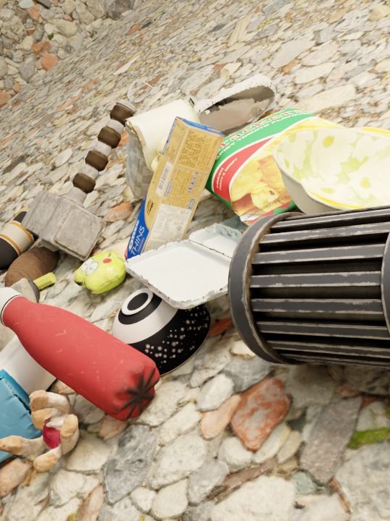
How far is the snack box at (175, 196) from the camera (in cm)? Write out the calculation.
Edge pixels: (182, 118), (128, 259)
Real size ≈ 19.9 cm
Size in the image = sqrt((182 - 128)^2 + (259 - 118)^2) = 151 px
Focal length ≈ 660 px
Distance from the camera = focal length * real size / size in the image = 660 * 19.9 / 151 = 87.0 cm
